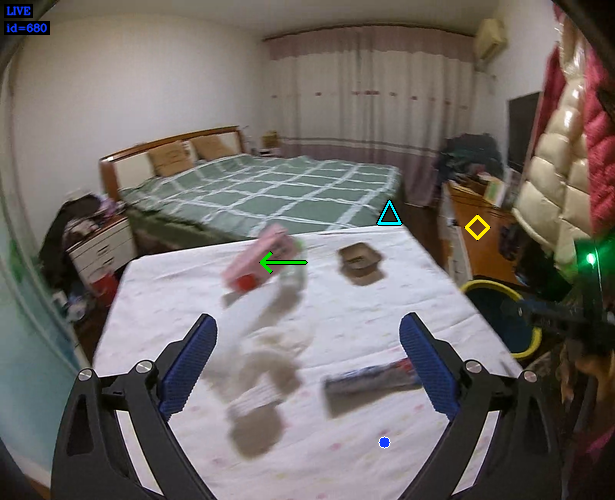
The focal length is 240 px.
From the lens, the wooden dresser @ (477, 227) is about 102 cm away.
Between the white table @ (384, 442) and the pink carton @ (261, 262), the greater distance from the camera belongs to the pink carton.
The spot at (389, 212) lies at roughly 141 cm from the camera.
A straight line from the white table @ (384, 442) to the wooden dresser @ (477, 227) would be 124 cm long.
